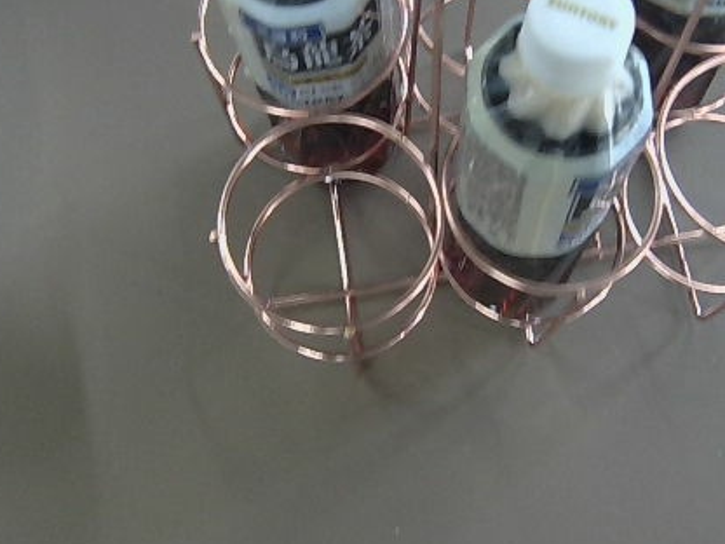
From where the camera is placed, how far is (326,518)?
395mm

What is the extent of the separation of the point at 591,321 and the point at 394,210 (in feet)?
0.385

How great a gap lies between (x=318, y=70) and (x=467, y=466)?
0.659 feet

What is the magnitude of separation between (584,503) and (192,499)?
188mm

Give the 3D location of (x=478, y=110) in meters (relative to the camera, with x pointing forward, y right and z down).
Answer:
(0.272, 0.039, -0.055)

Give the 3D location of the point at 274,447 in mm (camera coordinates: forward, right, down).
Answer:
(403, -42, 85)

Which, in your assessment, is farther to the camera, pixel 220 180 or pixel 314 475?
pixel 220 180

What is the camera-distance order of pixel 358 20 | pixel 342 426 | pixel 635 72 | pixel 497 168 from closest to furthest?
pixel 635 72, pixel 497 168, pixel 358 20, pixel 342 426

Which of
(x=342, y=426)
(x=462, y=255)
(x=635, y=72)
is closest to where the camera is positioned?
(x=635, y=72)

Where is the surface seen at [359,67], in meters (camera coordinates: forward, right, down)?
(0.364, -0.001, -0.092)

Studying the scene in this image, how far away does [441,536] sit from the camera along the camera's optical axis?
39.0 cm

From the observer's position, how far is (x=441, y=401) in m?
0.405

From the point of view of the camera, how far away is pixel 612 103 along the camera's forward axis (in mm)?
254

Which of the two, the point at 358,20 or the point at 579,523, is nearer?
the point at 358,20

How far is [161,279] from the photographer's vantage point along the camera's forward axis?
42.5 centimetres

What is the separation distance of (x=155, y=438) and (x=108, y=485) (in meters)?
0.030

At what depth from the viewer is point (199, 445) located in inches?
15.95

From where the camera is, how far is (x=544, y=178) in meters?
0.274

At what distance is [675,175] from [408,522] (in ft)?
0.748

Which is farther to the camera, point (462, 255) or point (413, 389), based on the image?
point (413, 389)

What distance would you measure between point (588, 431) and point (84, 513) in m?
0.246

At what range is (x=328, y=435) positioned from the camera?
1.324ft

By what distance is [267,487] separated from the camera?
0.399 meters
